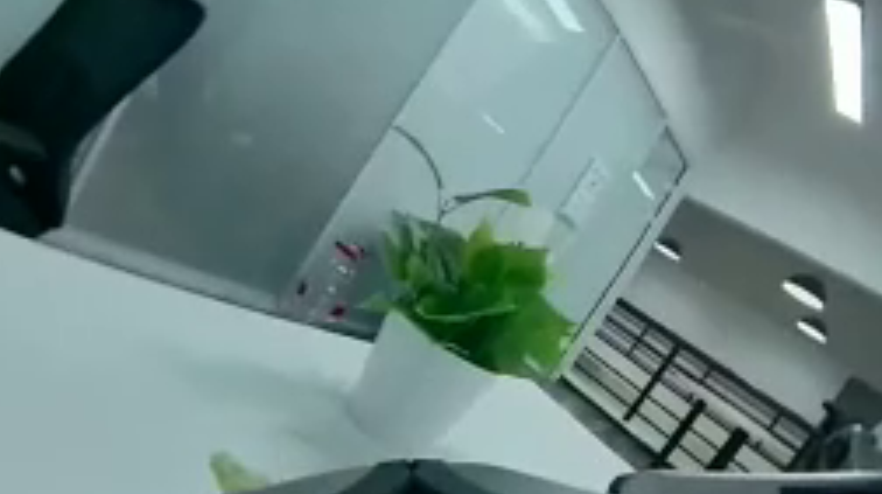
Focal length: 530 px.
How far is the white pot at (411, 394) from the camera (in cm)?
41.3
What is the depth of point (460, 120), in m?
2.640
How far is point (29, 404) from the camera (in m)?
0.218
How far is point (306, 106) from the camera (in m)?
2.150
